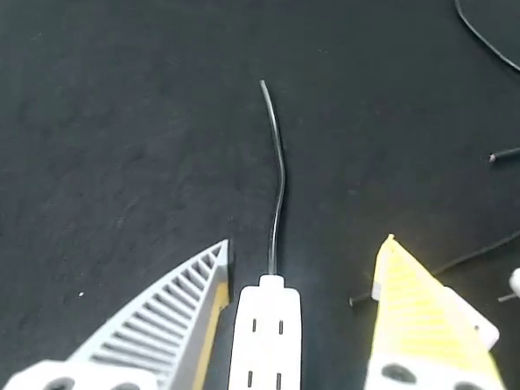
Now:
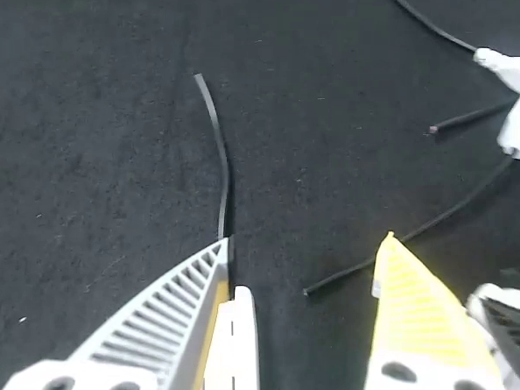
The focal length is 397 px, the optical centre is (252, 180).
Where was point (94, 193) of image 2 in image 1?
[155, 183]
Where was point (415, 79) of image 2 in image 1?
[476, 104]
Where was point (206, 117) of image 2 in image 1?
[265, 122]
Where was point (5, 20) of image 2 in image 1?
[80, 10]
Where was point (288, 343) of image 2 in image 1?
[331, 349]
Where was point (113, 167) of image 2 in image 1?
[174, 161]
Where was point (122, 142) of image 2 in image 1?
[184, 137]
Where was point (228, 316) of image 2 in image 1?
[277, 316]
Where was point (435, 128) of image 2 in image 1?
[493, 157]
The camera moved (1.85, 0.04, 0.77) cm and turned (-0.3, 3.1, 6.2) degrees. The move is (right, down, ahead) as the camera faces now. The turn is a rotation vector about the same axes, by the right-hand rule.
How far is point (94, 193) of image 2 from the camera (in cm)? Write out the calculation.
In image 1: (155, 183)
Lens distortion: small
Corrected for the turn = (155, 183) rotated by (0.3, -3.1, -6.2) degrees = (133, 193)
Shift in x = 133 - 94 = 39 px
Pixels from centre = 133 - 252 = -119 px
Depth = (focal length * move right - pixels from centre * move ahead) / shift = (397 * 1.85 - (-119) * 0.77) / 39 = (734.45 - (-91.63)) / 39 = 826.08 / 39 = 21.2 cm
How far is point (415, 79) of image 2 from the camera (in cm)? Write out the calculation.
In image 1: (476, 104)
Lens distortion: small
Corrected for the turn = (476, 104) rotated by (0.3, -3.1, -6.2) degrees = (440, 82)
Shift in x = 440 - 415 = 25 px
Pixels from centre = 440 - 252 = 188 px
Depth = (focal length * move right - pixels from centre * move ahead) / shift = (397 * 1.85 - 188 * 0.77) / 25 = (734.45 - 144.76) / 25 = 589.69 / 25 = 23.6 cm
